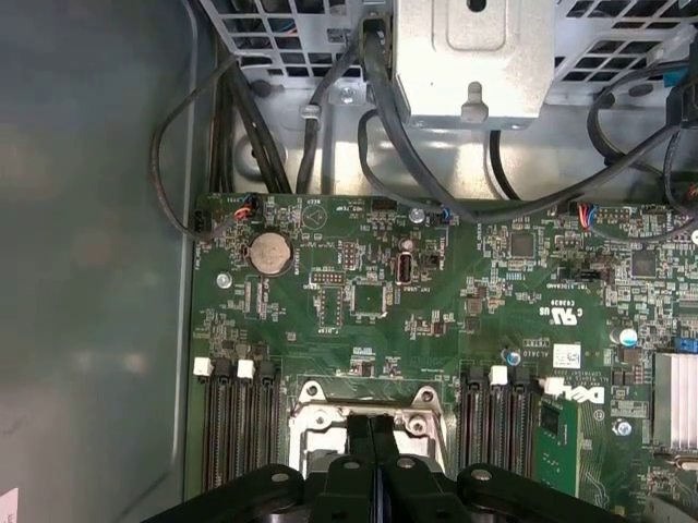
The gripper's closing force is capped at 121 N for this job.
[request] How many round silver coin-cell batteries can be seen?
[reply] Just one
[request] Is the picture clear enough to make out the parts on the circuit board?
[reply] Yes, it is fairly sharp and well lit, though fine print is hard to read.
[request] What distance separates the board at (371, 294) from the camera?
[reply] The depth is 212 millimetres.
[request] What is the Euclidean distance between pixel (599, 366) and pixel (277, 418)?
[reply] Straight line: 157 millimetres.
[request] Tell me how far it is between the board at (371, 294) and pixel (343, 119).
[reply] It's about 95 millimetres.
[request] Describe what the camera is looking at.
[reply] The view looks down into an open Dell computer case with a green motherboard inside. Black cables run across the top near a metal bracket and vented panels, and memory slots flank the processor socket area. A black gripper reaches in from the bottom edge, and a bare grey metal panel fills the left side.
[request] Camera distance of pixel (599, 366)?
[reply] I'd say 206 millimetres.
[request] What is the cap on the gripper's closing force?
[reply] The closing force is capped at 121 N.
